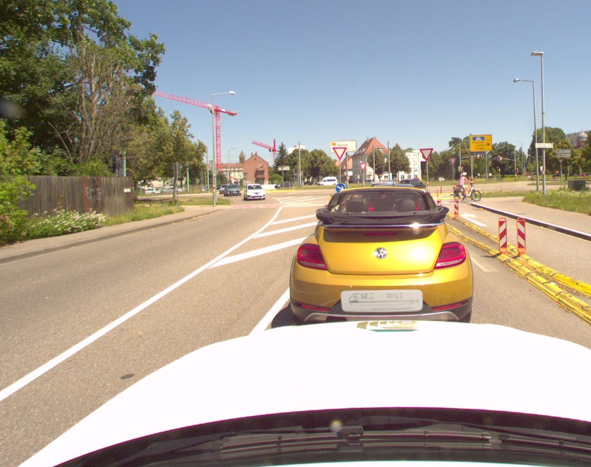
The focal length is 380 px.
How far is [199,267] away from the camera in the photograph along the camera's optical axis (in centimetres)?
794

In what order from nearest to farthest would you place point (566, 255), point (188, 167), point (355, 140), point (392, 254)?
point (392, 254), point (566, 255), point (355, 140), point (188, 167)

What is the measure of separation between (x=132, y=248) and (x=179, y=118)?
3098cm

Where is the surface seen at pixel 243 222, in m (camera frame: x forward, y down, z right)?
(16.46, -0.50, -1.92)

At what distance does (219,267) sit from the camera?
764 centimetres

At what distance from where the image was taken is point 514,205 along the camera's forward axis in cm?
1637

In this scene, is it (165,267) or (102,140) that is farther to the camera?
(102,140)

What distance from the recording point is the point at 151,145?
4001 cm

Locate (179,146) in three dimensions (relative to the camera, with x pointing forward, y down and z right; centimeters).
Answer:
(3980, -861, -1076)

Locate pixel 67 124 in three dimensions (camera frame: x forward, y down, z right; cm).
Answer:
(2055, -533, -1049)

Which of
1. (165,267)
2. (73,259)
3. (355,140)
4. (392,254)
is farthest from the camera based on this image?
(355,140)

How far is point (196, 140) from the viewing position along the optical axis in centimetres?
3795

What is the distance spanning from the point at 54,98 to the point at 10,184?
7.72 m

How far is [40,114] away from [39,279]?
1690 centimetres

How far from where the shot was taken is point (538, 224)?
35.8 feet

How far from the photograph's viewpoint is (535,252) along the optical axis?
6.80 m

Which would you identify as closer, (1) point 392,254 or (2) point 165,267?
(1) point 392,254

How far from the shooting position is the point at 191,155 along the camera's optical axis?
38.6 m

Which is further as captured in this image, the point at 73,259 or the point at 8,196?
the point at 8,196

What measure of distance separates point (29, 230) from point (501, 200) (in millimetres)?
21574

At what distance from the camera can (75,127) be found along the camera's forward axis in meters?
20.5

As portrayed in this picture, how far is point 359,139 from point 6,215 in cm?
1807

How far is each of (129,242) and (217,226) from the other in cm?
340
